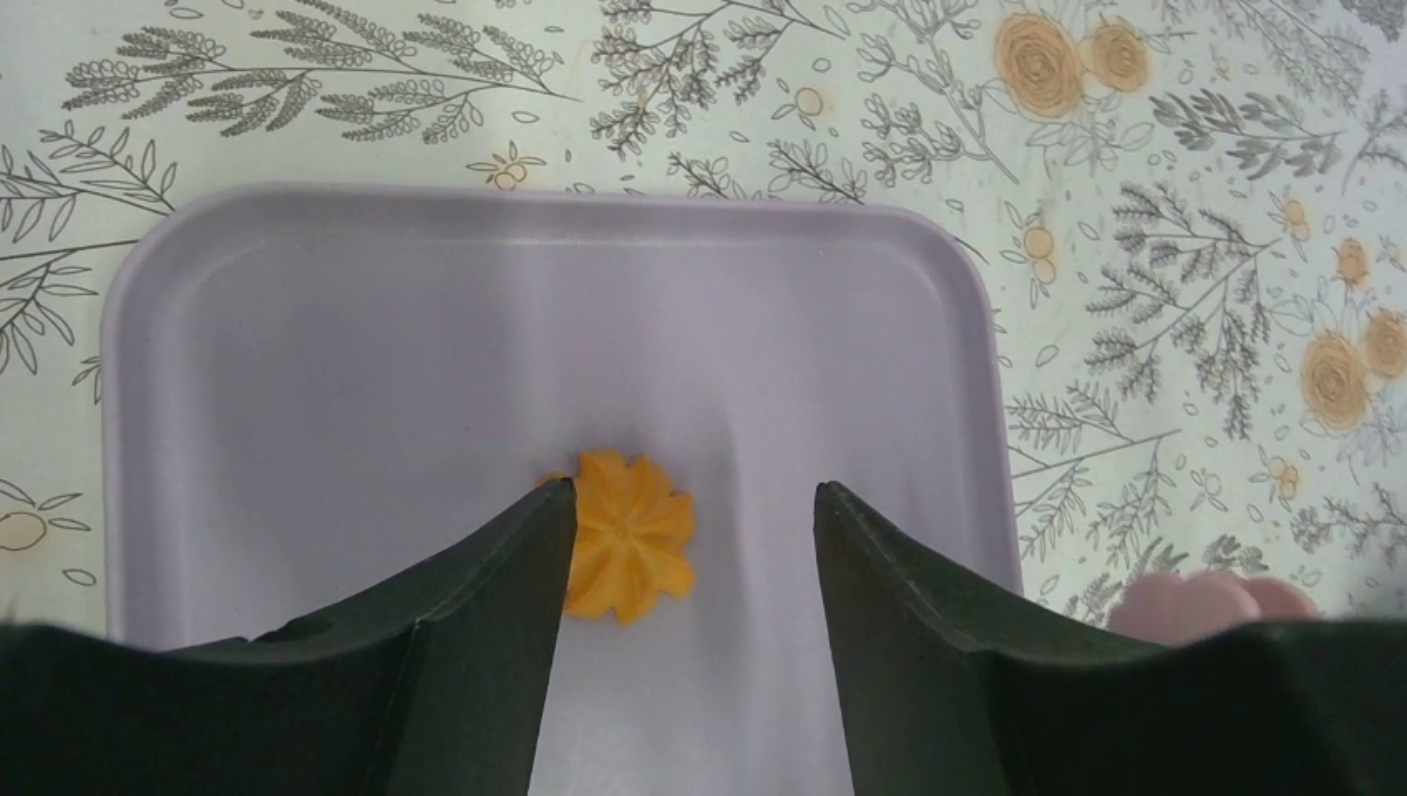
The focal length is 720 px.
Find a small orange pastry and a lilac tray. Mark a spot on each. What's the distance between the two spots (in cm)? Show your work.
Small orange pastry: pixel (632, 509), depth ≈ 17.4 cm
Lilac tray: pixel (379, 344), depth ≈ 16.9 cm
Gap across the image ≈ 7.2 cm
Depth gap = 17.4 - 16.9 = 0.5 cm
Straight-line distance = sqrt(gap across the image^2 + depth gap^2) = sqrt(7.2^2 + 0.5^2) = 7.2 cm
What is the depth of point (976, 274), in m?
0.214
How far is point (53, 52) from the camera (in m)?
0.155
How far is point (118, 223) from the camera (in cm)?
15.5
